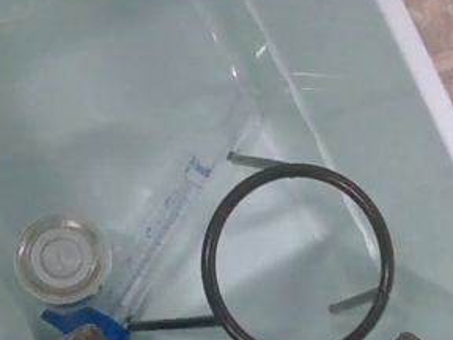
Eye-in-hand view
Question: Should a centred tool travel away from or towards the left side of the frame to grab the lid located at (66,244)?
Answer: towards

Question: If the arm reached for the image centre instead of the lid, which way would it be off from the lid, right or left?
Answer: right

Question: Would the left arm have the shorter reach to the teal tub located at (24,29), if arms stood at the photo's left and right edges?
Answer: yes

